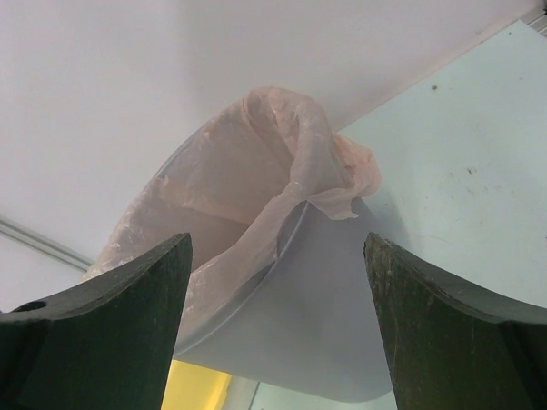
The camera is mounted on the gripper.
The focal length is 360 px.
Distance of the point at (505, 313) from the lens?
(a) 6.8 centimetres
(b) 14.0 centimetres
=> (a)
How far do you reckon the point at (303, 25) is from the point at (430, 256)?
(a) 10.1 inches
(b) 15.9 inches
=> (b)
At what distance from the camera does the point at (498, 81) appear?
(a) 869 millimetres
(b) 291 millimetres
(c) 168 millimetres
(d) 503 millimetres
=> (d)
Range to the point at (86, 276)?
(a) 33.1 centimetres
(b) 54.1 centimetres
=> (a)
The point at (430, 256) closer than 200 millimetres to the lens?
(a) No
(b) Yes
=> (a)
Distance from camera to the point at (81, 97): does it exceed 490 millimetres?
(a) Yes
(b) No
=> (a)
